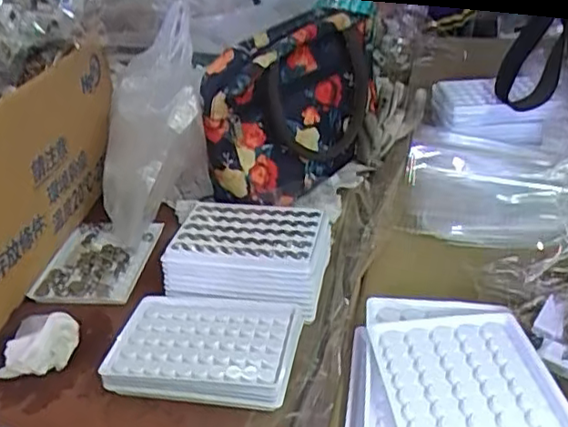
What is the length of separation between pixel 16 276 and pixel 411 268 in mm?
334

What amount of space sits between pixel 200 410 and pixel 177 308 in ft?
0.294

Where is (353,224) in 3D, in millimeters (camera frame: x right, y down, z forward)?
(67, 11, 605)

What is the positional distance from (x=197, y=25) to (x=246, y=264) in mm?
402

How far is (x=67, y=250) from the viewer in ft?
2.025

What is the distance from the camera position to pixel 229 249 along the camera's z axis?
1.688 feet

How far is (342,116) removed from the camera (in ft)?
2.198

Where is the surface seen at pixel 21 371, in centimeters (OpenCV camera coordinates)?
(-19.3, 11.6, 46.1)

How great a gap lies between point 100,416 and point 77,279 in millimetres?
163

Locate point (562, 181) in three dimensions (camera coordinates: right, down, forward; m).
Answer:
(0.245, -0.028, 0.552)

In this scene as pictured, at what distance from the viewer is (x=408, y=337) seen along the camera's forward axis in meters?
0.391

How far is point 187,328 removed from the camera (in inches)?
18.70

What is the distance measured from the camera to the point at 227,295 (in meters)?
0.506

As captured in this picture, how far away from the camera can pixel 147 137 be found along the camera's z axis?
60.1 cm

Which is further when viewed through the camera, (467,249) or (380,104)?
(380,104)

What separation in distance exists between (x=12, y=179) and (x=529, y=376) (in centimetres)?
42.4

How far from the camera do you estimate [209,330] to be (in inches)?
18.55

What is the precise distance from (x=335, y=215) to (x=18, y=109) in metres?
0.320

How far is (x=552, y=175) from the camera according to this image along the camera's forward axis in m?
0.564

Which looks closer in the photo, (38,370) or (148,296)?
(38,370)

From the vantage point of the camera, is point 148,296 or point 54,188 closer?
point 148,296

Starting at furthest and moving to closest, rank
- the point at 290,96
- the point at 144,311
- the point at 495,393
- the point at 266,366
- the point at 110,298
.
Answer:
the point at 290,96
the point at 110,298
the point at 144,311
the point at 266,366
the point at 495,393

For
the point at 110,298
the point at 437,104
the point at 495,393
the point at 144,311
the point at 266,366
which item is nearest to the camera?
the point at 495,393
